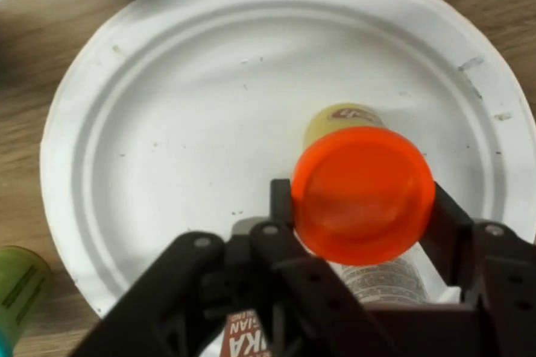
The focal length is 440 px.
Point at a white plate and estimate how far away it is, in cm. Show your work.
Position in the image: (189, 96)
Edge pixels: (40, 160), (515, 77)
Size in pixels = √((515 − 40)² + (160 − 77)²) = 482 px
Real size ≈ 19.9 cm
Depth = focal length × real size ÷ size in pixels = 440 × 19.9 ÷ 482 = 18.2 cm
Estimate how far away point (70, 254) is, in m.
0.213
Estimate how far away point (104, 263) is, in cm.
21.7
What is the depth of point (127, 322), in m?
0.089
